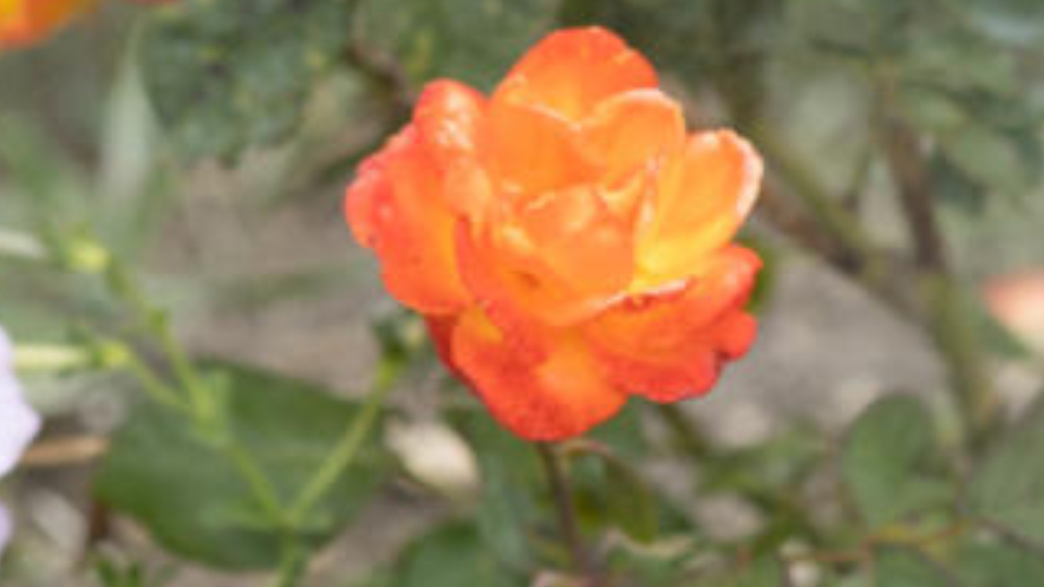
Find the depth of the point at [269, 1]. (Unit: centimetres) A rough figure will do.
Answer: 86 centimetres
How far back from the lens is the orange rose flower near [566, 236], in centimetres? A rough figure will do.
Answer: 72 centimetres
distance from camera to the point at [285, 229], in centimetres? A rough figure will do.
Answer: 128 centimetres
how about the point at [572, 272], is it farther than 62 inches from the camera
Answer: no
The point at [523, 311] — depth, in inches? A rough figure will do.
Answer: 29 inches
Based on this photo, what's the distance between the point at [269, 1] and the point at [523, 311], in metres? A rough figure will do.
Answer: 0.16 metres
